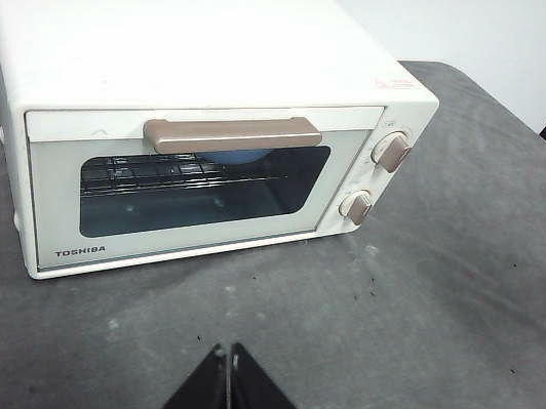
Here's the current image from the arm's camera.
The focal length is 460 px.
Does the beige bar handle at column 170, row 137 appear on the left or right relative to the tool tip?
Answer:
Left, as far as I can tell.
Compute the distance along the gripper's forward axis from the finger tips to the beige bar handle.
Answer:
Approximately 0.206 m.
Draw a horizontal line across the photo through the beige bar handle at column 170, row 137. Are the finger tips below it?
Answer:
Yes.
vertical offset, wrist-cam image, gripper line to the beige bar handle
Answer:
Jog 0.031 m up.
